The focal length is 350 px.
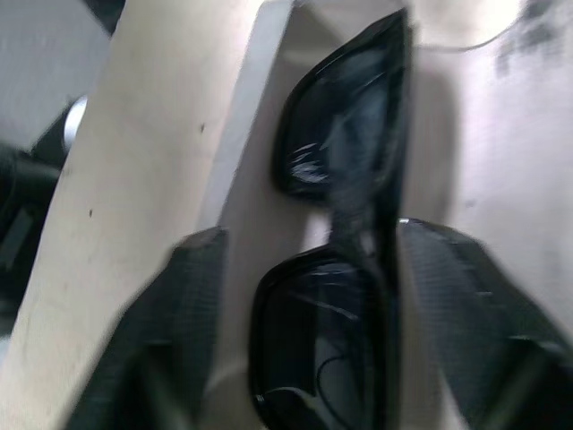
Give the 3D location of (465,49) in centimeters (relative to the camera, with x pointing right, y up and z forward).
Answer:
(6.5, 5.9, 12.6)

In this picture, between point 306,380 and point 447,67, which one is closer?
point 306,380

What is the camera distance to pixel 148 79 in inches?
6.90

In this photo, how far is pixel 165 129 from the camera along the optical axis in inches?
6.50

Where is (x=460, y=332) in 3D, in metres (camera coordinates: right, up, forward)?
(0.036, -0.024, 0.072)

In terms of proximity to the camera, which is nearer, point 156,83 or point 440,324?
point 440,324

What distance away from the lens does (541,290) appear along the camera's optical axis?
10.0 cm

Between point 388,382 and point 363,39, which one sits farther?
point 363,39

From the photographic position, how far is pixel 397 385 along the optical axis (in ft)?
0.29

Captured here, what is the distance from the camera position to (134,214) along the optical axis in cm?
15.6

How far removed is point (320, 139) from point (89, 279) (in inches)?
4.53

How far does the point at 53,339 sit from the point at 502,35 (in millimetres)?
212

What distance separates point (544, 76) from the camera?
0.12 m

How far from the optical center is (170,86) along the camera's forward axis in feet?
0.56

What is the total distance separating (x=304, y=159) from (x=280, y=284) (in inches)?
1.61

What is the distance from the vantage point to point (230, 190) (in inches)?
4.68

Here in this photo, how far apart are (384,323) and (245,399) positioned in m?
0.05
